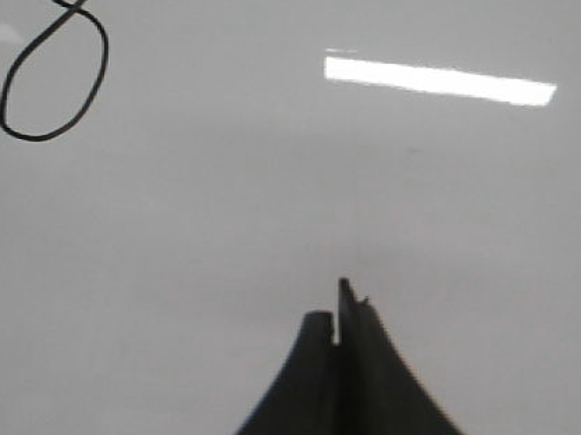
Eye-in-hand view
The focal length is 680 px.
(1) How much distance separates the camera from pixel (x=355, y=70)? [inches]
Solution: 14 in
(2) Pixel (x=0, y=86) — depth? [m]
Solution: 0.38 m
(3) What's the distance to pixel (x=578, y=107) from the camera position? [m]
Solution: 0.34 m
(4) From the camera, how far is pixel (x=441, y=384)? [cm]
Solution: 37 cm
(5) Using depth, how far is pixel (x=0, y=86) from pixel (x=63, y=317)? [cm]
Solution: 13 cm
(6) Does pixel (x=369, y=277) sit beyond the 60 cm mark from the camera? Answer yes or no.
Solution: no
